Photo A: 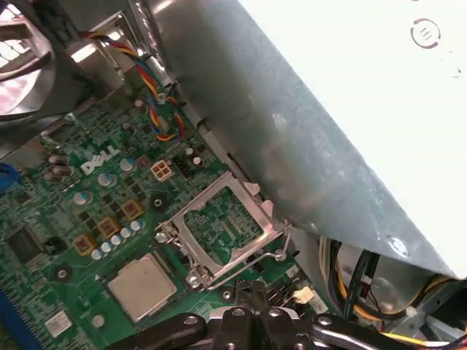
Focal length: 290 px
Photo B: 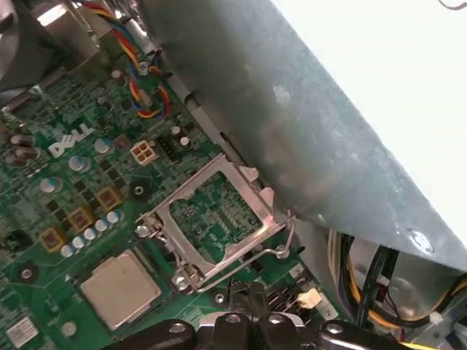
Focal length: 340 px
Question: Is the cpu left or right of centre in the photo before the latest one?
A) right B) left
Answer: B

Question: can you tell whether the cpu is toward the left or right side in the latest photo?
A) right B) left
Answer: B

